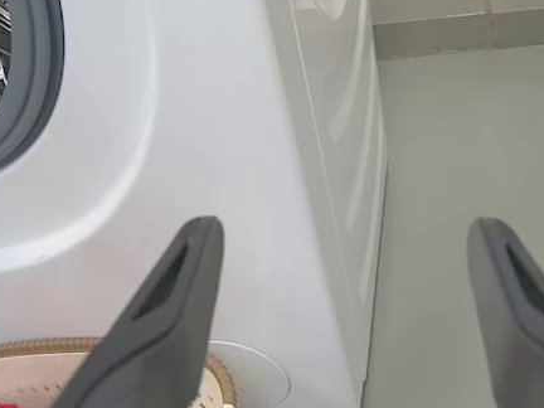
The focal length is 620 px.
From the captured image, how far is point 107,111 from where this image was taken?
17.05 inches

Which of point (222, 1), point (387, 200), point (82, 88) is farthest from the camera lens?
point (387, 200)

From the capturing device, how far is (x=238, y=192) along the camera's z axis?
0.433 metres

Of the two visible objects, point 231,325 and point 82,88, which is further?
point 231,325

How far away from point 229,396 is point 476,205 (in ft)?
1.528

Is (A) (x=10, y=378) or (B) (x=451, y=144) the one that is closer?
(A) (x=10, y=378)

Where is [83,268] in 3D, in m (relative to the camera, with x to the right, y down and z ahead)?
(-0.151, 0.052, 0.513)

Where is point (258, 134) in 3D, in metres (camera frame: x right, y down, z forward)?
(-0.009, -0.045, 0.399)

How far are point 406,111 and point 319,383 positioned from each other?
60.3cm

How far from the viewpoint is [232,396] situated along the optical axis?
486 millimetres

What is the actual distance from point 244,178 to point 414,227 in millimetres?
435

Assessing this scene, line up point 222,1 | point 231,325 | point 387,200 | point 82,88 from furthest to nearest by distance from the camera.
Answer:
point 387,200 → point 231,325 → point 82,88 → point 222,1

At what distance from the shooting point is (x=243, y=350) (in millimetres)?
544

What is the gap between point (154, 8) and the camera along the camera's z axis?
0.359m

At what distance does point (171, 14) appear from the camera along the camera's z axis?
0.357m

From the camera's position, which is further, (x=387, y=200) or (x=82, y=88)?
(x=387, y=200)

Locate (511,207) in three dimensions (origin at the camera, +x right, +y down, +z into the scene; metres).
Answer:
(0.315, 0.004, 0.794)

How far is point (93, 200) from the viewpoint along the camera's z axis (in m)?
0.481

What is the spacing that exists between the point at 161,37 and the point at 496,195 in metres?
0.587

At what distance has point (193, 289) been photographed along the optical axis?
3.65 inches

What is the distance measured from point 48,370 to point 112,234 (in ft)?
0.611

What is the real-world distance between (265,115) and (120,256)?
0.183 metres

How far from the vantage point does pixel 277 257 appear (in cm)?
46.5
